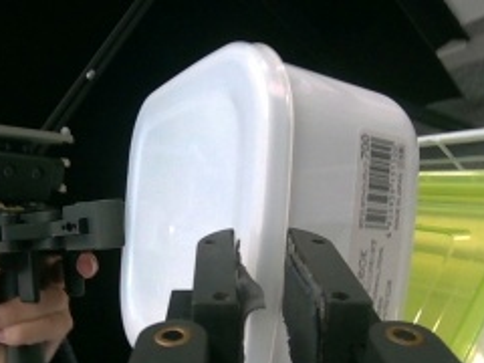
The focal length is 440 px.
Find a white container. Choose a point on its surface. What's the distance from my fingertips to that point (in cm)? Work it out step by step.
Where the fingertips would meet: at (257, 267), depth ≈ 11.2 cm
White container: at (267, 142), depth ≈ 10.7 cm
Ahead = object depth - fingertip depth = 10.7 - 11.2 = -0.5 cm
Right of the fingertips ≈ 0.2 cm
Down from the fingertips ≈ -3.1 cm
Total distance = √(ahead² + right² + down²) = √((-0.5)² + 0.2² + (-3.1)²) = 3.1 cm
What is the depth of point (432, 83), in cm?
139.2
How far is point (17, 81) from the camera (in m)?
1.034
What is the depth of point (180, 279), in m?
0.170
